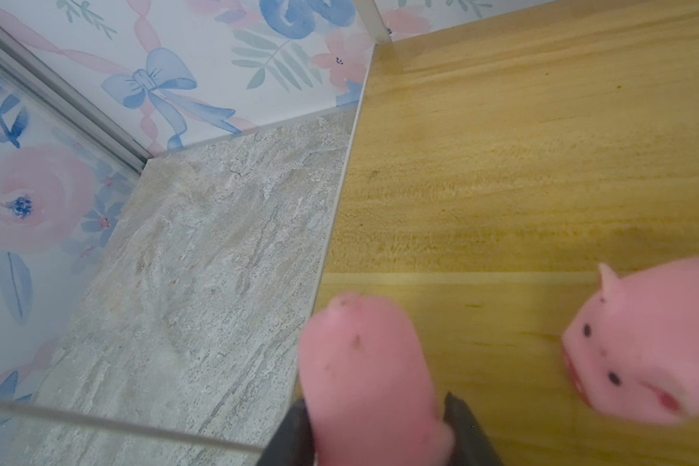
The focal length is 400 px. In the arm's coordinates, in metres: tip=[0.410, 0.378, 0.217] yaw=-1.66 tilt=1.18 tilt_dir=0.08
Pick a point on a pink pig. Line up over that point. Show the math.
Pink pig: pixel (363, 361)
Going straight down, the gripper lands at: (374, 421)
Error right in the picture ≈ 0.004 m
Error up in the picture ≈ 0.006 m
Picture right, in the arm's axes = (cos(yaw), sin(yaw)) = (cos(-1.66), sin(-1.66)) = (-0.089, -0.996)
Picture up, in the arm's axes = (-sin(yaw), cos(yaw)) = (0.996, -0.089)
Move = error right * picture right + error up * picture up = 0.004 * (-0.089, -0.996) + 0.006 * (0.996, -0.089) = (0.006, -0.005) m
Goal = tip + move = (0.410, 0.378) + (0.006, -0.005) = (0.416, 0.373) m
Distance to move = sqrt(0.006^2 + (-0.005)^2) = 0.008 m
Lined up to begin with (within 0.02 m)? 0.008 < 0.02, so yes
